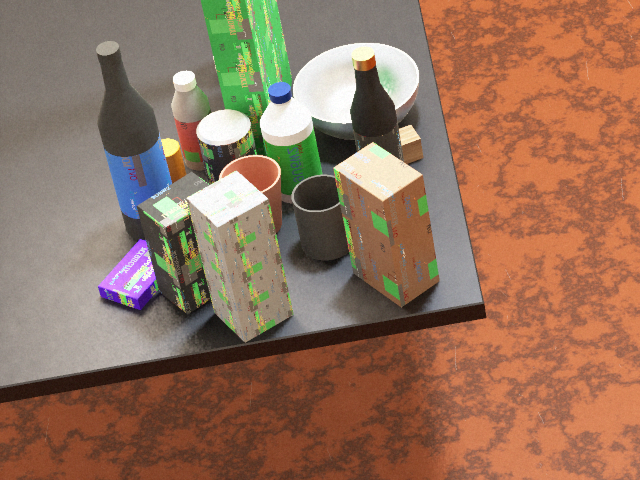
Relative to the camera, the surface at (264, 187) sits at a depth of 325 centimeters.
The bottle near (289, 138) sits 320 centimeters from the camera.
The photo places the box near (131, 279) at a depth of 318 centimeters.
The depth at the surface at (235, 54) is 322 centimeters.
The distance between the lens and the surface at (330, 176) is 318 centimeters.
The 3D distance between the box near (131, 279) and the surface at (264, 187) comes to 22 centimeters.
